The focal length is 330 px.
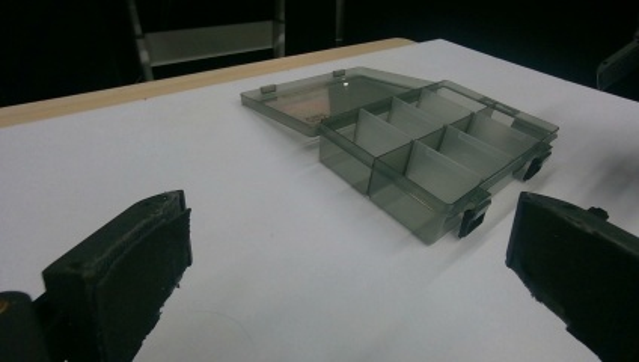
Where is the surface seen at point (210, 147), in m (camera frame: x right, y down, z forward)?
(-0.103, -0.032, 0.309)

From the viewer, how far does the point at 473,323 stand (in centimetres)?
19.2

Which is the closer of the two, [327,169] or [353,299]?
[353,299]

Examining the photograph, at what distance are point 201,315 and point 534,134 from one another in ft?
1.100

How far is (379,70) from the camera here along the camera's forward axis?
50.6 cm

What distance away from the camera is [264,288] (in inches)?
7.82

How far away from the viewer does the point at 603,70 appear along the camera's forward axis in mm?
284

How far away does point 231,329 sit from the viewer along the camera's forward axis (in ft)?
0.583

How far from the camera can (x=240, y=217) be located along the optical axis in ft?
0.796

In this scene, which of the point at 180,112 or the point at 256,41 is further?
the point at 256,41

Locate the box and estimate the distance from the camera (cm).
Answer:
[421, 142], 26.3 cm

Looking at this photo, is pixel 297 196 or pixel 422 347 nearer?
pixel 422 347

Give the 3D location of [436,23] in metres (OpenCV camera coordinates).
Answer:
(0.351, -0.476, 0.980)

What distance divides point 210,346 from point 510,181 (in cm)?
28.0

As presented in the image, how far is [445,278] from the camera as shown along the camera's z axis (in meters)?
0.216

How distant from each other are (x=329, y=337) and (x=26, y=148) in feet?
1.009

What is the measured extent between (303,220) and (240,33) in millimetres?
965

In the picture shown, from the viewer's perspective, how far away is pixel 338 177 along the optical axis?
0.948 ft
